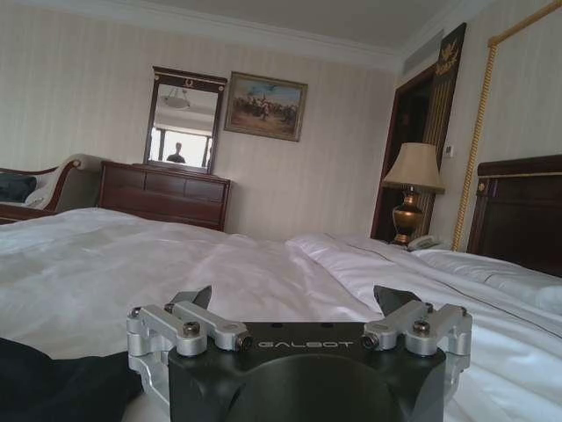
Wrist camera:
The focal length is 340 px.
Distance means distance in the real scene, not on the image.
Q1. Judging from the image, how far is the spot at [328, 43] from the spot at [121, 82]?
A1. 7.0 ft.

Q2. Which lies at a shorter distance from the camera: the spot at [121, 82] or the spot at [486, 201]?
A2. The spot at [486, 201].

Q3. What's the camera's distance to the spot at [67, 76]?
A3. 11.1 ft.

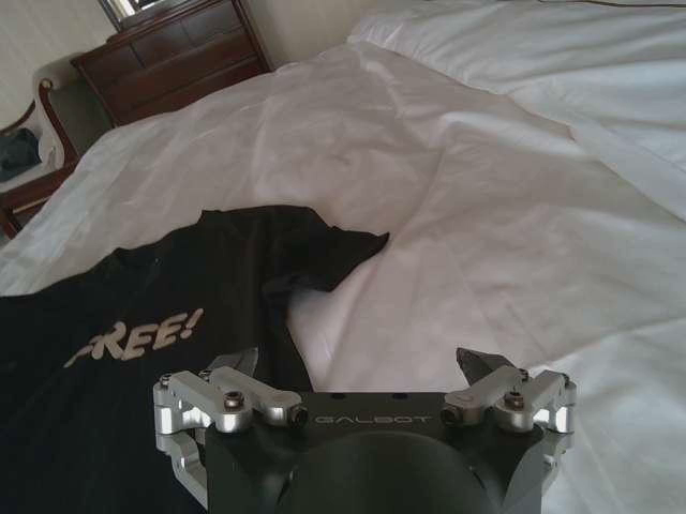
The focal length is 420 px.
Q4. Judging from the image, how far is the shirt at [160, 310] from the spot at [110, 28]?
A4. 10.7 ft.

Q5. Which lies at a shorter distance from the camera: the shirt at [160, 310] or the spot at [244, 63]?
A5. The shirt at [160, 310].

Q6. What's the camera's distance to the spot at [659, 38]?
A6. 1.4 ft.

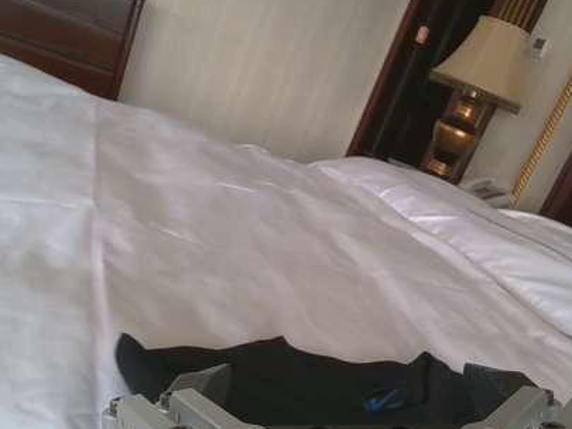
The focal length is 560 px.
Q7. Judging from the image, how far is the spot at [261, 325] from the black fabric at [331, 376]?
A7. 0.3 ft.

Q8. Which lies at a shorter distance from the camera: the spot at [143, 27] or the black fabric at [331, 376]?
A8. The black fabric at [331, 376].

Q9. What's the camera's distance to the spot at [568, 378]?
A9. 2.3 ft.

